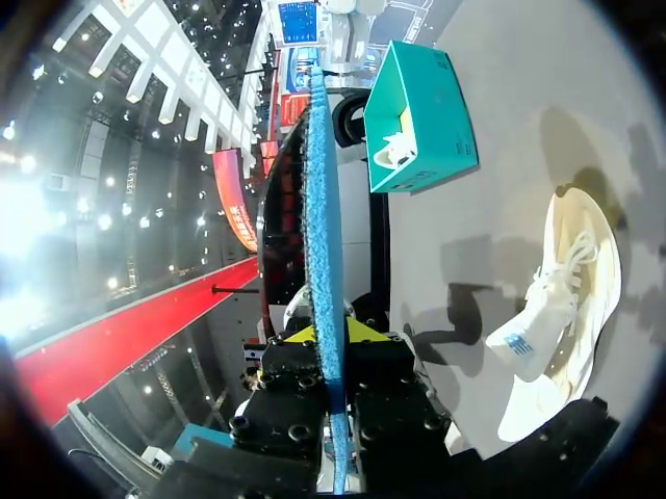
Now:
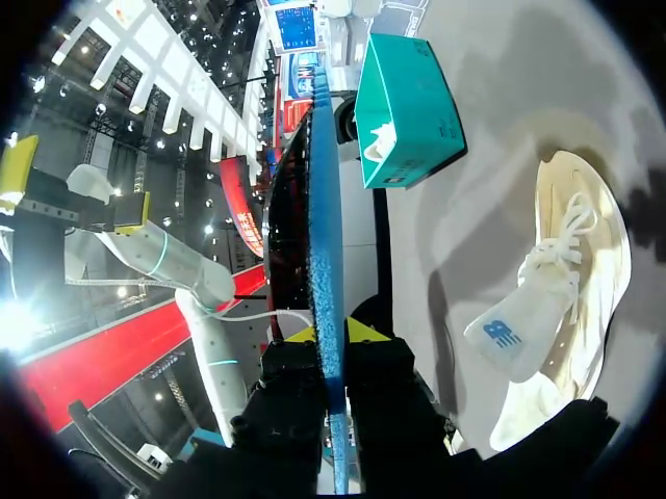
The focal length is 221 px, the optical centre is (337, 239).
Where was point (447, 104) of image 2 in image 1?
[464, 120]
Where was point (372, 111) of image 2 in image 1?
[382, 116]
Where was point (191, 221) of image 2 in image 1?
[184, 213]
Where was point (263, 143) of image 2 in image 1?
[258, 137]
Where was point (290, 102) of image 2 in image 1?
[288, 96]
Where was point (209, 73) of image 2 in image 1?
[208, 64]
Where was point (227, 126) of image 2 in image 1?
[223, 118]
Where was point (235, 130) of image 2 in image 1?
[231, 122]
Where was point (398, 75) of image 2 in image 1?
[418, 87]
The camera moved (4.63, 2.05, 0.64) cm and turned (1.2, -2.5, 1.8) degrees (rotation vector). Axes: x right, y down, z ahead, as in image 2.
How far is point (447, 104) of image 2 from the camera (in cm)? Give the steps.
In image 1: (464, 120)
Lens distortion: too large to triangulate
Depth by eye: about 32.4 cm
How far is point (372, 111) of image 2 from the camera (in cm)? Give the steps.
In image 1: (382, 116)
Lens distortion: too large to triangulate
Depth by eye: about 66.5 cm
